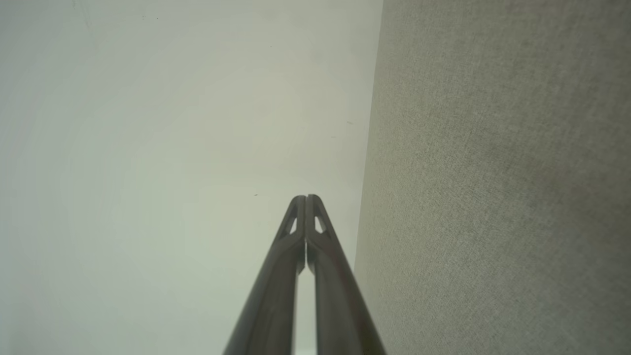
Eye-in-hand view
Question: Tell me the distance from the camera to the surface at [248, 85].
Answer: approximately 432 millimeters

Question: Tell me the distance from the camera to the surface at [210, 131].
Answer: approximately 446 millimeters

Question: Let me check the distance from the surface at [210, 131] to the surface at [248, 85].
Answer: approximately 110 millimeters

